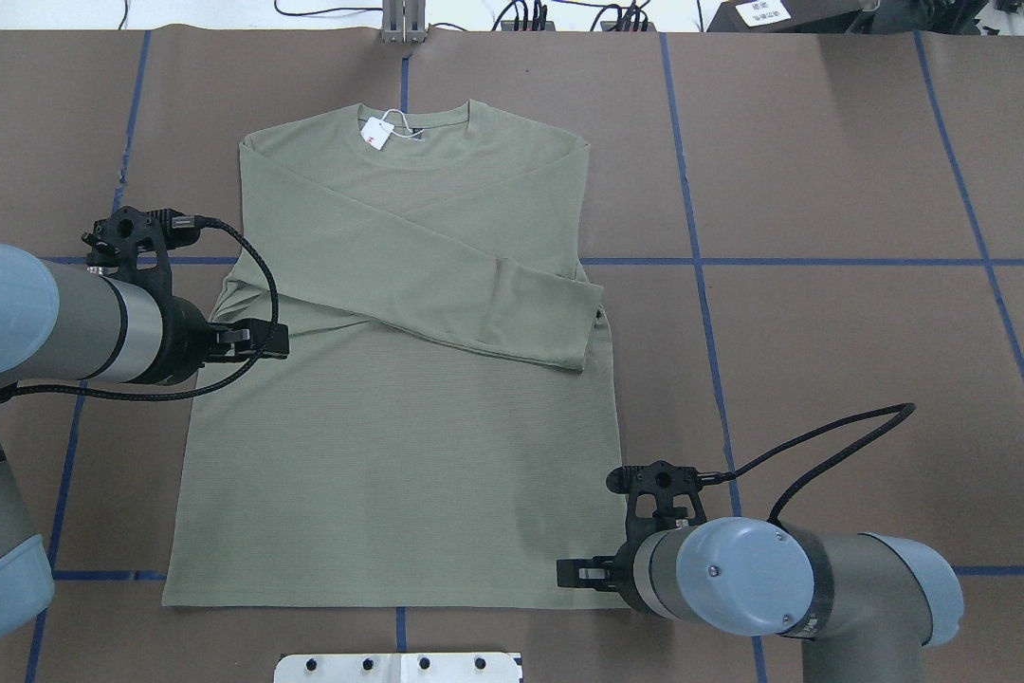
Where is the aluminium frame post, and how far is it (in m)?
(403, 21), 0.991 m
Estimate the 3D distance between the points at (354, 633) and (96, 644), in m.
0.284
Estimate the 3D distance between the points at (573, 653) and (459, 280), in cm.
46.5
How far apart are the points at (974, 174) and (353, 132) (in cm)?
89.8
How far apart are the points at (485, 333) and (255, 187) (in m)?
0.381
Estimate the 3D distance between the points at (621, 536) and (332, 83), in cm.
75.7
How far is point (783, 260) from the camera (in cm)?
90.1
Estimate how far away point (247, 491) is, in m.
0.786
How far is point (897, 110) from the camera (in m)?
0.988
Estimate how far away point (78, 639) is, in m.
0.730
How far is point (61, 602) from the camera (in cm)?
73.9
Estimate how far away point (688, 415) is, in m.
0.825
